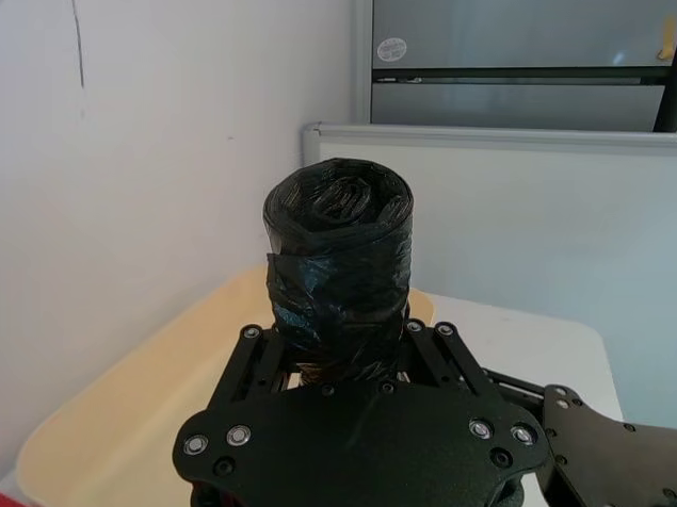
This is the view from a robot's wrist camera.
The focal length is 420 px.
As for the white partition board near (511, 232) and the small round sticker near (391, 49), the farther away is the small round sticker.
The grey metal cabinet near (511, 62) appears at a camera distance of 0.982 metres.
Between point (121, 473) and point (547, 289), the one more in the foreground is point (121, 473).
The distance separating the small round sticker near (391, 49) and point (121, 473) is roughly 1.027 metres.
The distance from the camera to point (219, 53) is 0.485 metres.
